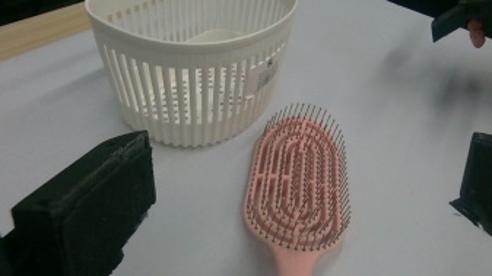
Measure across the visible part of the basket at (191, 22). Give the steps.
Real size ≈ 13.4 cm
Edge pixels: (90, 15), (276, 74)
Size in the image = √((276 - 90)² + (74 - 15)²) = 195 px
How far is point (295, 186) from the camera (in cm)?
23.8
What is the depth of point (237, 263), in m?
0.203
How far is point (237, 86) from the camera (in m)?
0.226
